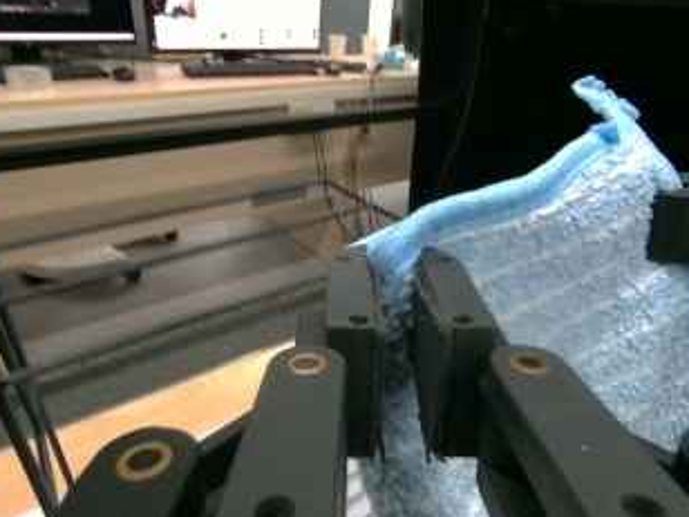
### What's the depth to pixel [193, 267]?
(a) 0.97 metres
(b) 1.91 metres
b

### Where along the depth axis is pixel [32, 327], counting from the camera?
(a) 1.53 metres
(b) 2.74 metres
(c) 0.85 metres
a

### please estimate depth for pixel [448, 135]
(a) 1.51 metres
(b) 0.93 metres
(c) 3.93 metres
(d) 2.44 metres
a

### Does pixel [77, 457] sit beyond the 0.7 metres mark from the camera?
(a) No
(b) Yes
a

### i need the depth for pixel [553, 119]
(a) 1.40 metres
(b) 0.75 metres
a

### Quick sanity check: pixel [379, 173] more than 4 metres out from the camera?
(a) Yes
(b) No
b

### If I'm looking through this camera, how far away is pixel [175, 119]?
(a) 1.31 metres
(b) 0.28 metres
(c) 0.61 metres
a

